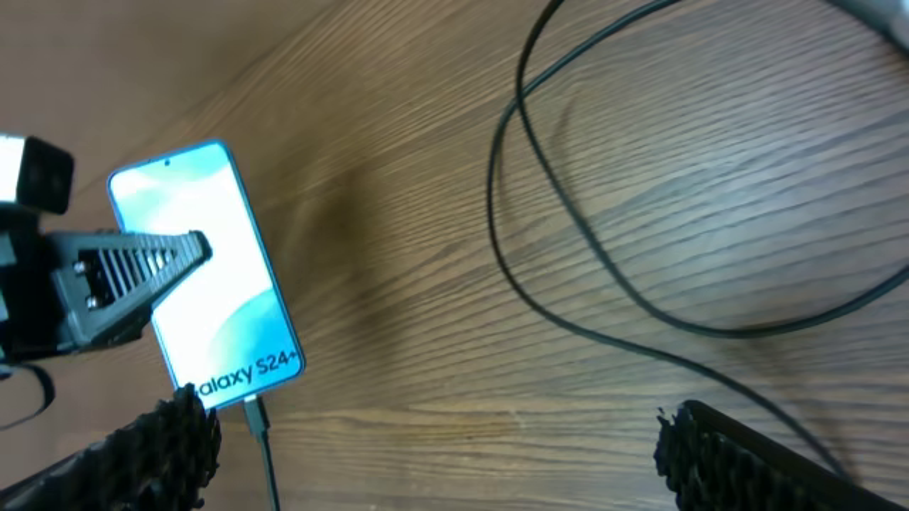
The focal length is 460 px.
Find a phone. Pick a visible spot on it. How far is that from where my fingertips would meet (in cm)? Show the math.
Where the fingertips would meet: at (449, 422), depth ≈ 9.5 cm
Phone: at (225, 332), depth ≈ 27.8 cm
Forward = object depth − fingertip depth = 27.8 − 9.5 = 18.3 cm
Right of the fingertips ≈ -13.6 cm
Down from the fingertips ≈ 1.3 cm
Total distance = √(forward² + right² + down²) = √(18.3² + (-13.6)² + 1.3²) = 22.8 cm
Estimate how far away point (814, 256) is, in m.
0.241
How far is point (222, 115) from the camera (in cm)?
53.2
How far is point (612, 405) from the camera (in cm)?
29.4
